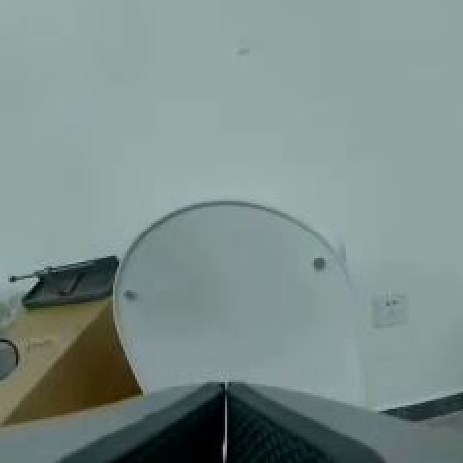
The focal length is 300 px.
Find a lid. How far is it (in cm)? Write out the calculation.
Position in the image: (229, 291)
Opposite edges: (115, 291), (353, 307)
Apparent size = √((353 - 115)² + (307 - 291)²) = 239 px
Real size ≈ 34.6 cm
Depth = focal length × real size / apparent size = 300 × 34.6 / 239 = 43.4 cm
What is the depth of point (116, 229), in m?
0.669
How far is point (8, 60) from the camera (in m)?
0.569
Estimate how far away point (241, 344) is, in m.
0.429
